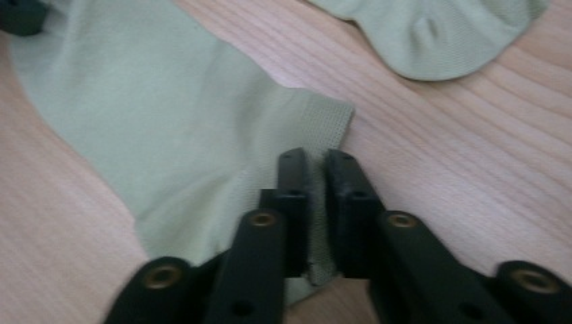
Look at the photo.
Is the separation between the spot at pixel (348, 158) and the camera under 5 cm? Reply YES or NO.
NO
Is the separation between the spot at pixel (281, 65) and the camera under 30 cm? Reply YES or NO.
YES
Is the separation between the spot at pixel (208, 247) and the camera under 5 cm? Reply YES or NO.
NO
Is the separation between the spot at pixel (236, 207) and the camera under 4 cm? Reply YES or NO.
NO
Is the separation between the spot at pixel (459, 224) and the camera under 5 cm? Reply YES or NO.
NO
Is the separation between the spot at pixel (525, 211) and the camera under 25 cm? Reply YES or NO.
YES
